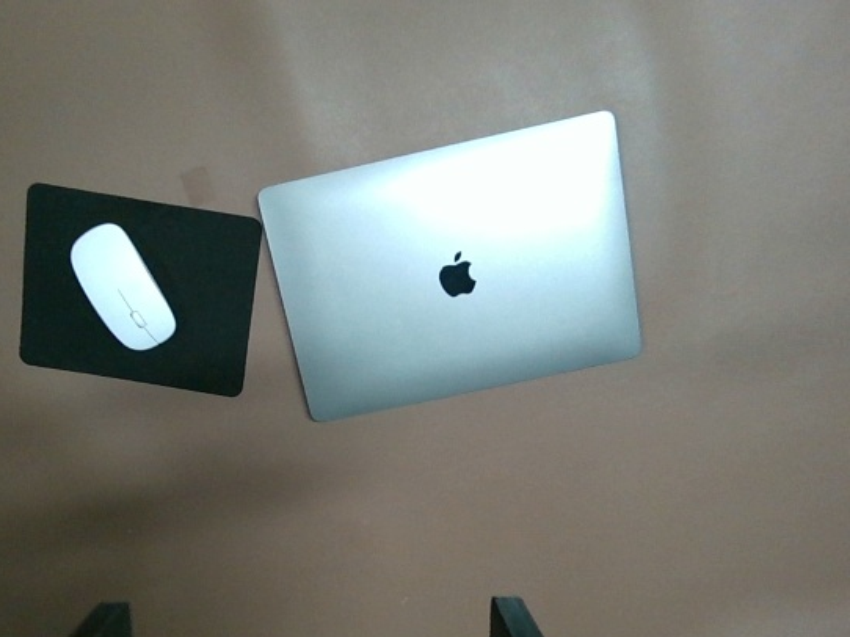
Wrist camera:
If you faced the camera, which of your ears, right or left, would be nearer to the mouse? right
Which of the image's two halves, right or left, should you print if you want the mouse in the print? left
Would you advise leaving a smaller empty area for the mouse than for the silver laptop on a desk? yes
If a lid made to fit the mouse were put over the silver laptop, would it be too small? yes
